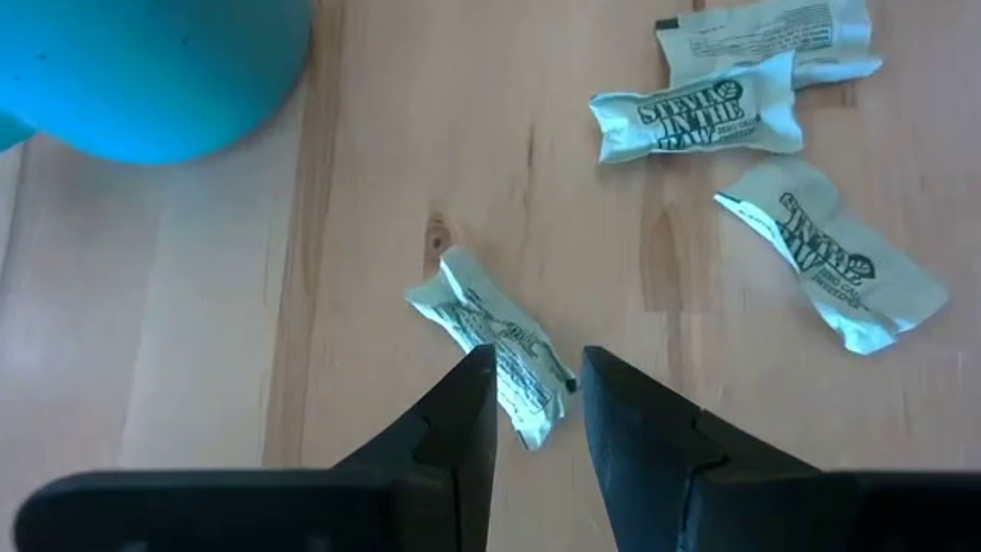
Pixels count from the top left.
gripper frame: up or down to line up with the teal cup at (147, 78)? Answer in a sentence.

To aim directly at the teal cup at (147, 78), the end effector must shift, in its own frame, up.

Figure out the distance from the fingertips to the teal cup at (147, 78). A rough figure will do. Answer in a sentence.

Measured from the fingertips, the teal cup at (147, 78) is 121 millimetres away.

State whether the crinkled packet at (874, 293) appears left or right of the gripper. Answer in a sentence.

Relative to the gripper, the crinkled packet at (874, 293) is on the right.

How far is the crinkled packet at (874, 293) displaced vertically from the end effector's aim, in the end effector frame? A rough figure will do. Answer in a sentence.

To bring the jaws onto the crinkled packet at (874, 293) vertically in the wrist view, the gripper should travel 6 millimetres up.

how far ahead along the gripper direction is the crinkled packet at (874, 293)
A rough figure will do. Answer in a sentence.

The fingertips would draw even with the crinkled packet at (874, 293) after a forward move of 29 millimetres.

